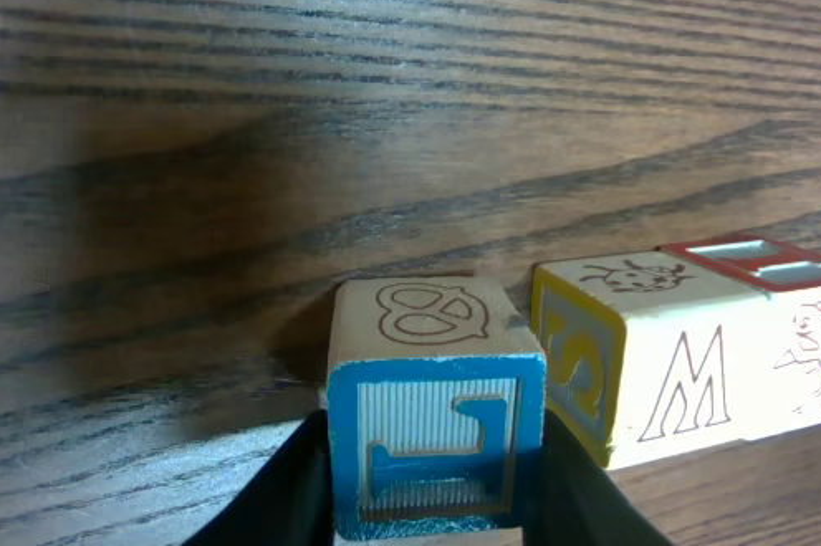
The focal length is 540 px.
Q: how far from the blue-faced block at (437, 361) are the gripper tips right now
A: It measures 3.0 cm.
